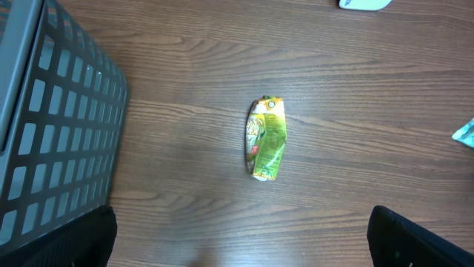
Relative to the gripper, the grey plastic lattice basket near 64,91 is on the left.
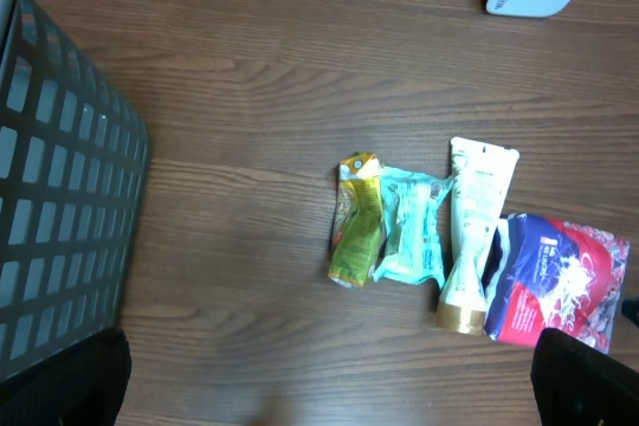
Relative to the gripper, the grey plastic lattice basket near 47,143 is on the left.
